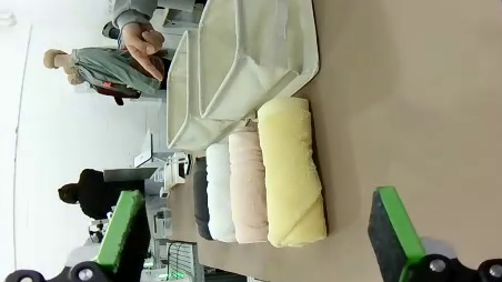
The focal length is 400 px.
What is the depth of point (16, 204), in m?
4.024
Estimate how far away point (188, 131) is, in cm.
91.2
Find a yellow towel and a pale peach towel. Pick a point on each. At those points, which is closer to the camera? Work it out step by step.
Yellow towel: at (293, 170), depth ≈ 54.5 cm
Pale peach towel: at (246, 188), depth ≈ 69.7 cm
Compare the depths: 54.5 < 69.7
Closer: yellow towel
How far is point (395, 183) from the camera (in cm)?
42.1
